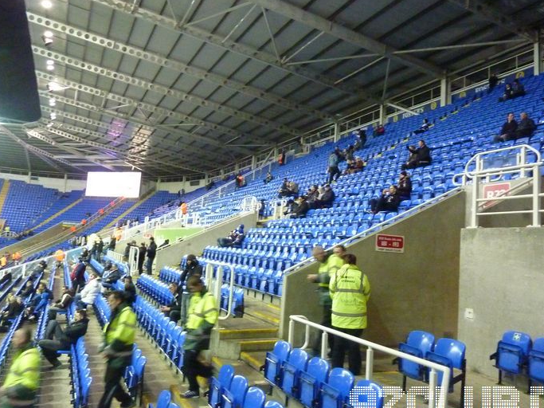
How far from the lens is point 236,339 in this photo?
568cm

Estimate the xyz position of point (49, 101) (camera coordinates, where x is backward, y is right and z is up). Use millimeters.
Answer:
(-22377, -12055, 5555)

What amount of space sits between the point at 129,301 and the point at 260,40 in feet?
37.5

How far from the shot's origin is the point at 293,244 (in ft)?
30.4

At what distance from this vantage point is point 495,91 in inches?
539

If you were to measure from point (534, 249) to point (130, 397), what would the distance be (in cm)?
498

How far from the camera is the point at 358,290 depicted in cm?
472

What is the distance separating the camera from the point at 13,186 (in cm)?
3679

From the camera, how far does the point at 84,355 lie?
18.1 feet

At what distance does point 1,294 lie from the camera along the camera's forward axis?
14819 millimetres

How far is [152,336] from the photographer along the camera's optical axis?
700 centimetres

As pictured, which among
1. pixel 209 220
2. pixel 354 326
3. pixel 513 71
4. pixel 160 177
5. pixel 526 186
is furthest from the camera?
pixel 160 177

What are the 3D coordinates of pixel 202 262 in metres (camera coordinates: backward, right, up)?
(-9.12, -1.52, -1.28)

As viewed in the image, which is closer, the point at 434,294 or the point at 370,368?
the point at 370,368

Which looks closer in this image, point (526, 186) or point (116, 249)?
point (526, 186)

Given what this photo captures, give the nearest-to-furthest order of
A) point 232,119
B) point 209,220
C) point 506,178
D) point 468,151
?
point 506,178, point 468,151, point 209,220, point 232,119

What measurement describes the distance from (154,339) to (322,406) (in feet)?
13.0

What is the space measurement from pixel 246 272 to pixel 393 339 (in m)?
3.56

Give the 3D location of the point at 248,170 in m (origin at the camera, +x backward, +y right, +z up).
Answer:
(-28.72, -1.60, 2.35)

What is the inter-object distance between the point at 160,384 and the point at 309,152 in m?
18.6

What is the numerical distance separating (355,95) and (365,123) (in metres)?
2.77

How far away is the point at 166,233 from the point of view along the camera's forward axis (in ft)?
57.6

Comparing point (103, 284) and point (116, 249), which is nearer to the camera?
point (103, 284)
